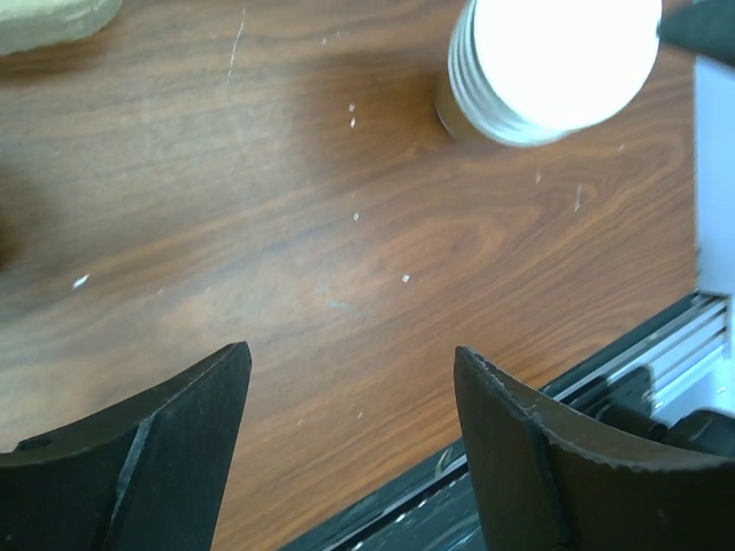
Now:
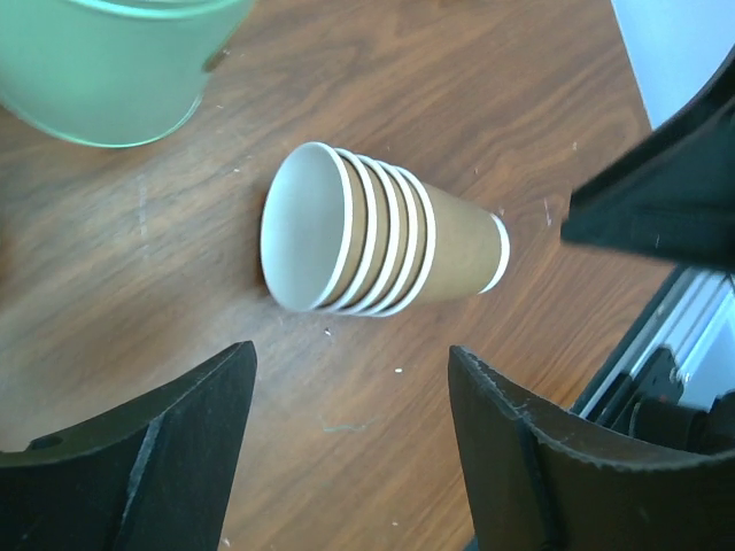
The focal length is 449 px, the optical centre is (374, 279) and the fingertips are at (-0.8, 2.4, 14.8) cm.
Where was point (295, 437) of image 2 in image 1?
[300, 296]
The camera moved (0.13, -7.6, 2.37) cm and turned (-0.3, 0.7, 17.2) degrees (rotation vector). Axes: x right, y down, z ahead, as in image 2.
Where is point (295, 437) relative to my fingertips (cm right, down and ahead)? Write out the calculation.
In image 1: (300, 296)
Lens distortion: small
Corrected for the turn = (300, 296) rotated by (0.3, -0.7, -17.2) degrees = (302, 316)
Disparity in y = 316 - 437 = -121 px
Pixels from centre = 316 - 279 = 37 px
Depth = (focal length × move down - pixels from centre × move ahead) / disparity = (449 × (-7.6) - 37 × 2.37) / (-121) = (-3412.4 - 87.69) / (-121) = -3500.09 / (-121) = 28.9 cm
Right of the camera = (x - centre x) × depth / focal length = (295 - 374) × 28.9 / 449 = -5.1 cm
Down from the camera = (y - centre y) × depth / focal length = (437 - 279) × 28.9 / 449 = 10.2 cm
Offset = (right, down, depth) - fingertips = (-5.1, 10.2, 28.9) - (-0.8, 2.4, 14.8) = (-4.3, 7.8, 14.1) cm
Would closing now pinch that exact spot? no
